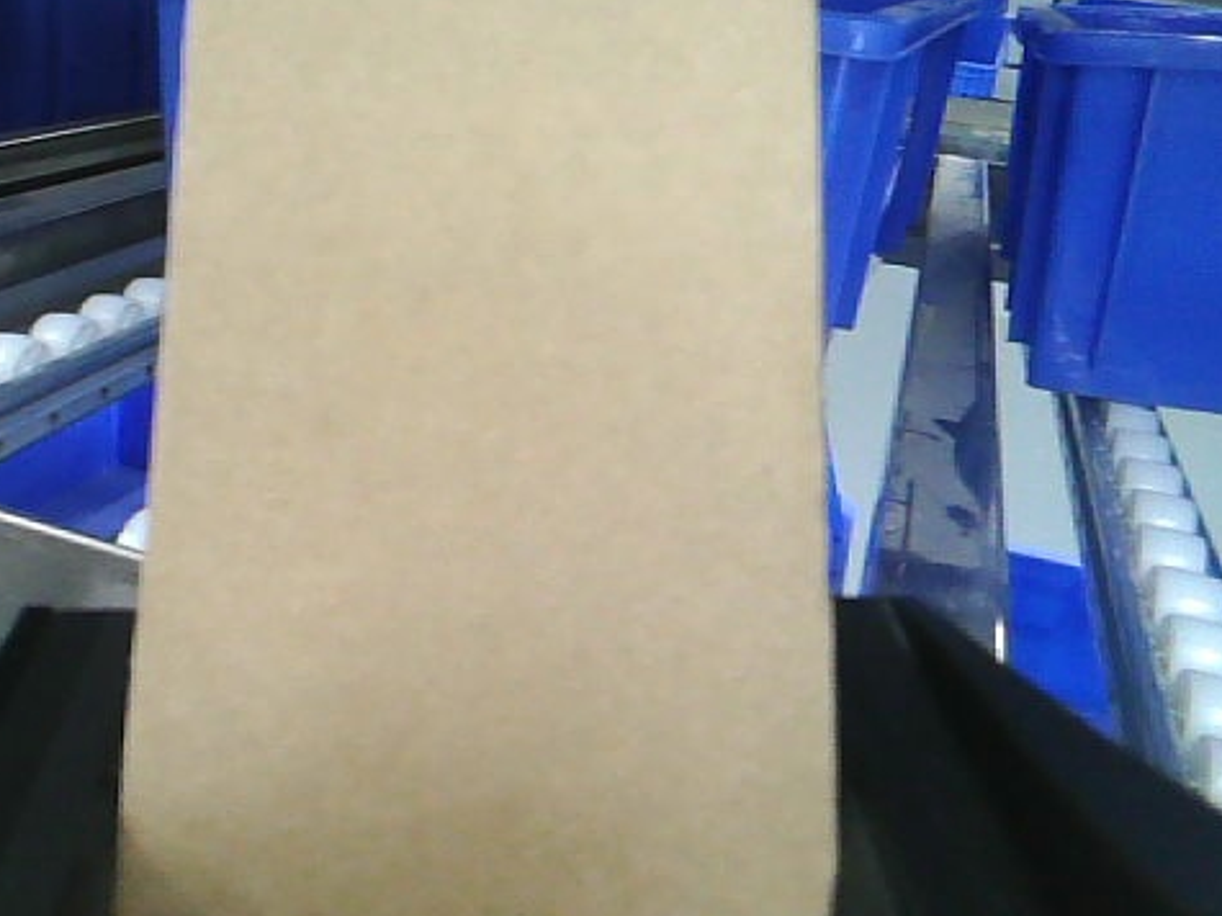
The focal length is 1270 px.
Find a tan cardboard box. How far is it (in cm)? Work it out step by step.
Pixel: (479, 384)
Endpoints: (160, 380), (821, 380)
Apparent size = 821 - 160 = 661 px
Real size: about 4.6 cm
Distance = focal length * real size / apparent size = 1270 * 4.6 / 661 = 8.8 cm
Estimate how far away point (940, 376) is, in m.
0.548
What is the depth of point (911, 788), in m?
0.086
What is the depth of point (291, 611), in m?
0.087
